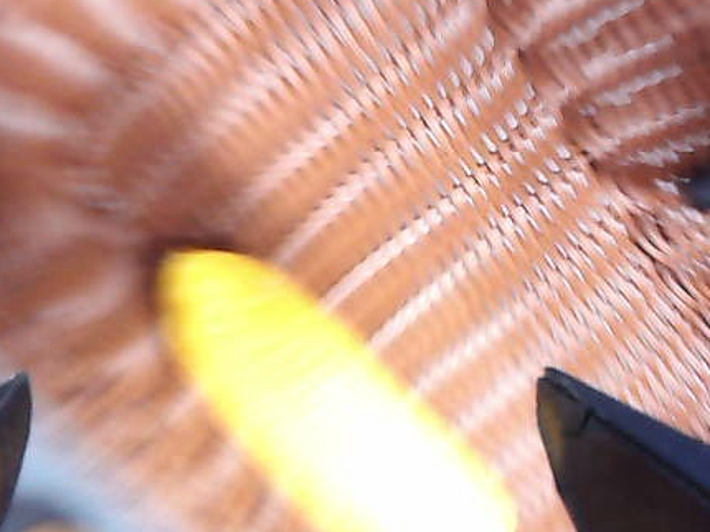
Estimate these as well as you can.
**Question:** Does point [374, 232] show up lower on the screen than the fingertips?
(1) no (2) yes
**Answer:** 1

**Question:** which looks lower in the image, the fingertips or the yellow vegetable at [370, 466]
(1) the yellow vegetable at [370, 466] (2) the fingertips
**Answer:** 1

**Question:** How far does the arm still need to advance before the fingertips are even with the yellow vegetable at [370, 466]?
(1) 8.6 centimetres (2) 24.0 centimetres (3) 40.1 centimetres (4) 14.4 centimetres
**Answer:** 1

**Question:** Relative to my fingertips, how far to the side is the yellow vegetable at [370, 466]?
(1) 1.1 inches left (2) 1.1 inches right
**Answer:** 2

